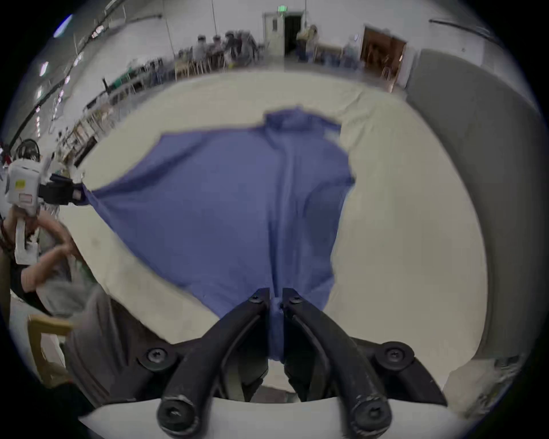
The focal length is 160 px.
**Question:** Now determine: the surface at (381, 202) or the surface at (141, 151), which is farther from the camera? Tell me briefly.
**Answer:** The surface at (141, 151) is further away.

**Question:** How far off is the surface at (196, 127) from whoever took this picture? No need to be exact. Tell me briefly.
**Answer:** Looks like 40 centimetres.

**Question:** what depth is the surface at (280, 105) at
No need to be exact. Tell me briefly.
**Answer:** It's about 45 centimetres away.

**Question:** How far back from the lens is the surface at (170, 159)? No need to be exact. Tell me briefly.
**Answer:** 33 centimetres or so.

